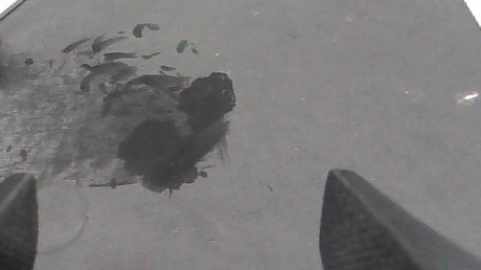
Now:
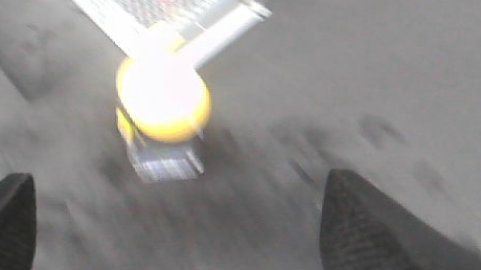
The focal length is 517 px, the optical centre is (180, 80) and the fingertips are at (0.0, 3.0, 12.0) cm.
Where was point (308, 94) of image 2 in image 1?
[90, 22]
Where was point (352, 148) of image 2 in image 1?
[128, 44]
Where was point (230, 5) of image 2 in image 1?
out of view
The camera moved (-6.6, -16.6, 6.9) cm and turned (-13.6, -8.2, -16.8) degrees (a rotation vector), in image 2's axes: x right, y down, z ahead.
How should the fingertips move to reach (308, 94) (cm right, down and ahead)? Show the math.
In image 1: (90, 22)
Lens distortion: small
Corrected for the turn = (90, 22) rotated by (13.6, 8.2, 16.8) degrees = (201, -119)
Shift in y = -119 − 94 = -213 px
Pixels from centre = -119 − 80 = -199 px
Depth = (focal length × move down − pixels from centre × move ahead) / shift = (517 × (-16.6) − (-199) × 6.9) / (-213) = (-8582.2 − (-1373.1)) / (-213) = -7209.1 / (-213) = 33.8 cm
Right of the camera = (x − centre x) × depth / focal length = (308 − 180) × 33.8 / 517 = 8.4 cm
Down from the camera = (y − centre y) × depth / focal length = (94 − 80) × 33.8 / 517 = 0.9 cm
From the fingertips = (right, down, depth) − fingertips = (8.4, 0.9, 33.8) − (0.0, 3.0, 12.0) = (8.4, -2.1, 21.8) cm
Between the fingers? no
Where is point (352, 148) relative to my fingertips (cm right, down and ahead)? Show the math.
In image 1: (128, 44)
Lens distortion: small
Corrected for the turn = (128, 44) rotated by (13.6, 8.2, 16.8) degrees = (233, -85)
Shift in y = -85 − 148 = -233 px
Pixels from centre = -85 − 80 = -165 px
Depth = (focal length × move down − pixels from centre × move ahead) / shift = (517 × (-16.6) − (-165) × 6.9) / (-233) = (-8582.2 − (-1138.5)) / (-233) = -7443.7 / (-233) = 31.9 cm
Right of the camera = (x − centre x) × depth / focal length = (352 − 180) × 31.9 / 517 = 10.6 cm
Down from the camera = (y − centre y) × depth / focal length = (148 − 80) × 31.9 / 517 = 4.2 cm
From the fingertips = (right, down, depth) − fingertips = (10.6, 4.2, 31.9) − (0.0, 3.0, 12.0) = (10.6, 1.2, 19.9) cm
Between the fingers? no
